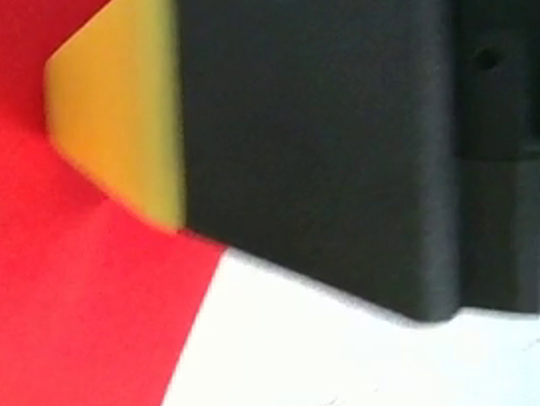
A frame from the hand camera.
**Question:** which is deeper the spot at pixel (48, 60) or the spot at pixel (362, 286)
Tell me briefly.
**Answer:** The spot at pixel (48, 60) sits farther back.

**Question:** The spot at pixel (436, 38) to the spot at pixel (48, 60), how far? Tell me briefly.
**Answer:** Roughly 68 mm.

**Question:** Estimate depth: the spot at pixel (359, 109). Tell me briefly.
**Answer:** 95 mm or so.

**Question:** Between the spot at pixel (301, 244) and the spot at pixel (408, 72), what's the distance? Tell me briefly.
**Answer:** Roughly 25 mm in a straight line.

